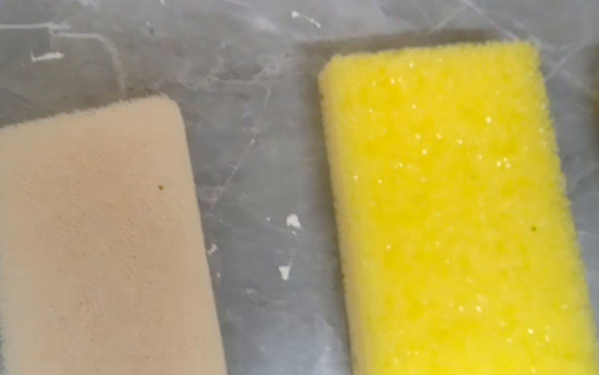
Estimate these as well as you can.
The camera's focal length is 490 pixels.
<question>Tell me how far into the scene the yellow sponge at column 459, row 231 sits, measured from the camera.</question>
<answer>18.2 centimeters</answer>
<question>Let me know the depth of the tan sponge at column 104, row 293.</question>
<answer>15.0 centimeters</answer>
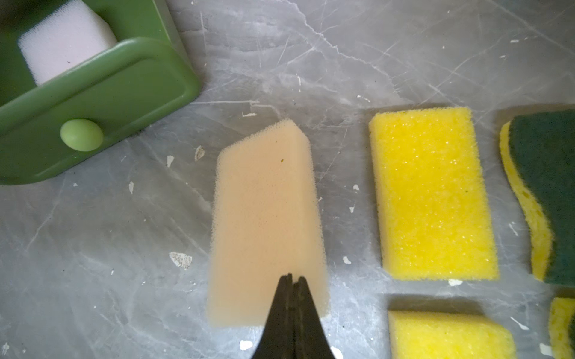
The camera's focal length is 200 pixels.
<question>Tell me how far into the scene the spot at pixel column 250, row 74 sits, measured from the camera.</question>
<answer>19.6 centimeters</answer>
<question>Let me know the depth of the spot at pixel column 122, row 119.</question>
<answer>17.5 centimeters</answer>
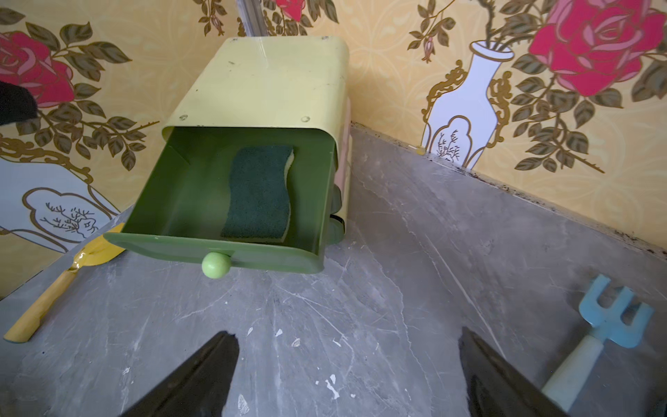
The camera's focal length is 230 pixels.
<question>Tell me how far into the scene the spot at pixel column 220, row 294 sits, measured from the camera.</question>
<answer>37.8 centimeters</answer>
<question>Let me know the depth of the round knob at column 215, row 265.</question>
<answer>20.8 centimeters</answer>
